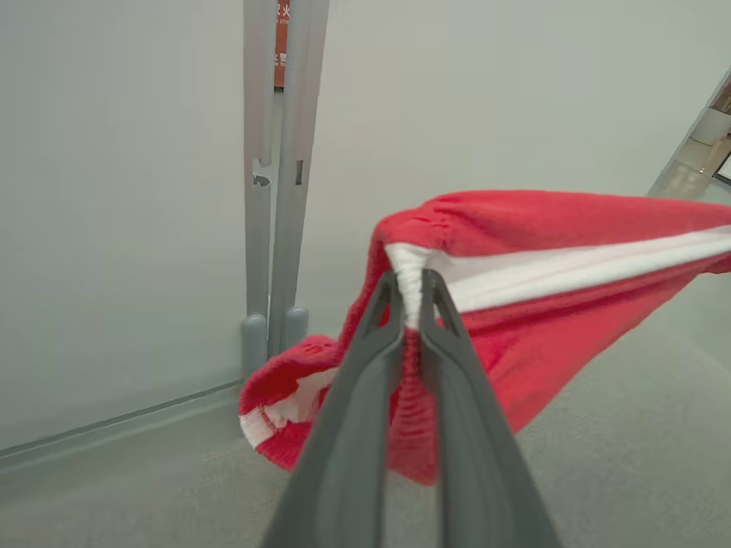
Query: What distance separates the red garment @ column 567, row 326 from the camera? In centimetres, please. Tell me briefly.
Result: 14.8 centimetres from the camera.
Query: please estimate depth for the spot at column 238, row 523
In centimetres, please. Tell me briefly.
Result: About 29.4 centimetres.
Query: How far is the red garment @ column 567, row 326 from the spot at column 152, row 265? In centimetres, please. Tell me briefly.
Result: Close to 48.8 centimetres.
